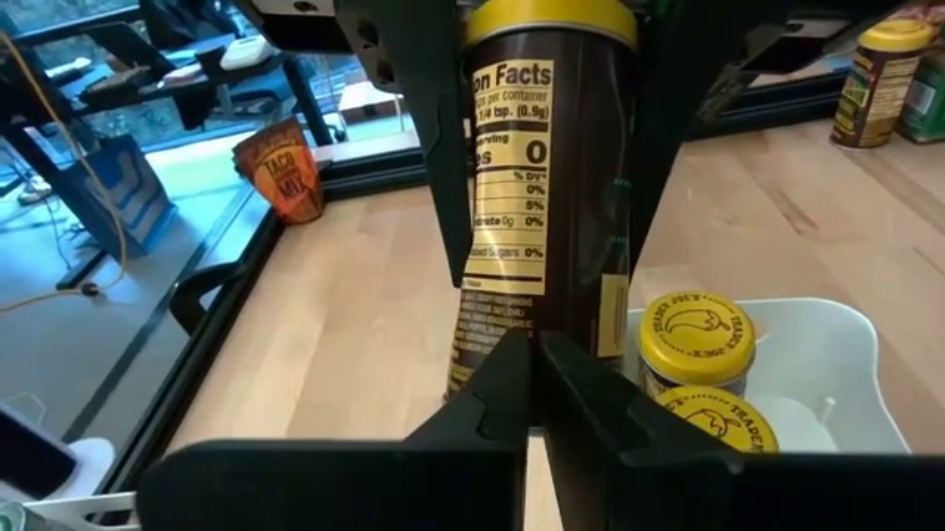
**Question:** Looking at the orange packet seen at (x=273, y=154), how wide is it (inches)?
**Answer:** I'd put it at 2.8 inches.

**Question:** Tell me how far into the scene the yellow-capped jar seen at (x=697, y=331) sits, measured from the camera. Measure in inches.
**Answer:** 8.4 inches from the camera.

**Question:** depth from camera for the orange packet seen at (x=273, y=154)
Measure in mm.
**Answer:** 534 millimeters or so.

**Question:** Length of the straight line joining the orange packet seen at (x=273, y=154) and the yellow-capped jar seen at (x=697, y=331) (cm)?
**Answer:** It's about 48.5 centimeters.

